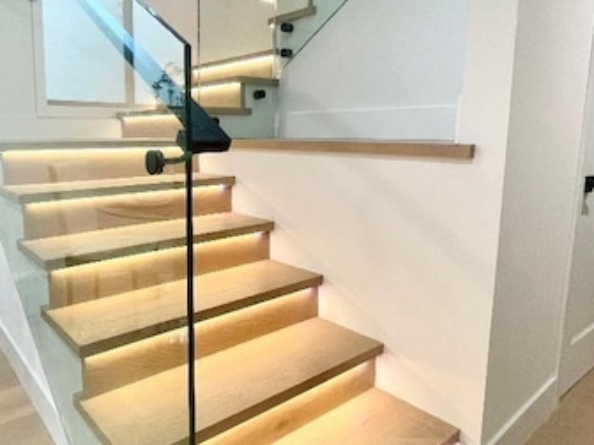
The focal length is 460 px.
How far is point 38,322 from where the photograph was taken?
1498mm

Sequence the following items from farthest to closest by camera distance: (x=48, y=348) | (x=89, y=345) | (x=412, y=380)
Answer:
(x=412, y=380), (x=48, y=348), (x=89, y=345)

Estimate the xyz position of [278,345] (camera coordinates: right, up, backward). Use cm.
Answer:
(-9, -47, -179)

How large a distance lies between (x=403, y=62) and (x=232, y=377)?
76.6 inches

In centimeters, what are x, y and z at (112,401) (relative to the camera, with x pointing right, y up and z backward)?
(-54, -52, -128)

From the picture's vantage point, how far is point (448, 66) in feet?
8.10

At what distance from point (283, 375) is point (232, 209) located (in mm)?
1046

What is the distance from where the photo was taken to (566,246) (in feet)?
6.63

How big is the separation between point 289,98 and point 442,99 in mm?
1042

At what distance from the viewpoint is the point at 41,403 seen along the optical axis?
183 centimetres

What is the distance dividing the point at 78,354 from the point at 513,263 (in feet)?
4.56

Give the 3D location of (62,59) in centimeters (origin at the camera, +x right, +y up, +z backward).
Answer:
(-97, 68, -172)

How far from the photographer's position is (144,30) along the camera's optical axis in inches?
45.2

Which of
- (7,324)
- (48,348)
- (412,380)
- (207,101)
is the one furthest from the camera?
(207,101)

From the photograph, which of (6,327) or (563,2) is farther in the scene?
(6,327)

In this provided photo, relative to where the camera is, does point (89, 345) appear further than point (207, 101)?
No

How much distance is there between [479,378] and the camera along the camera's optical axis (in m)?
1.61

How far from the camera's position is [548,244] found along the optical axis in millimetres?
1867

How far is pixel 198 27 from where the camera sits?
10.1 ft

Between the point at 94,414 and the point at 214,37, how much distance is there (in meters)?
2.54

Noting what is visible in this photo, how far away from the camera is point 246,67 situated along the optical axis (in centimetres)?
306

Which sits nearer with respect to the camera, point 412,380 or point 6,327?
point 412,380

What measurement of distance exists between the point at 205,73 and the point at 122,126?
1971 millimetres
